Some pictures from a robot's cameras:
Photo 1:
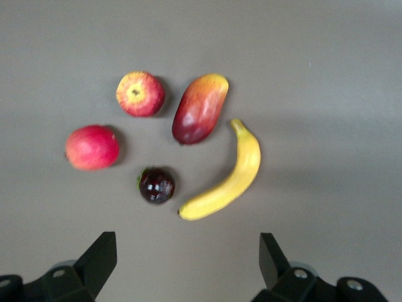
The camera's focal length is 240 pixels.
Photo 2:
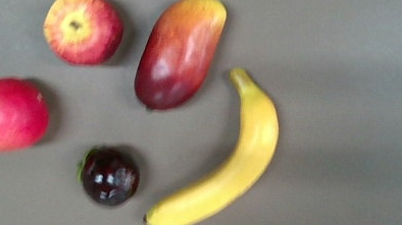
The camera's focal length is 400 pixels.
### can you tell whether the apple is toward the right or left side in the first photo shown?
Left.

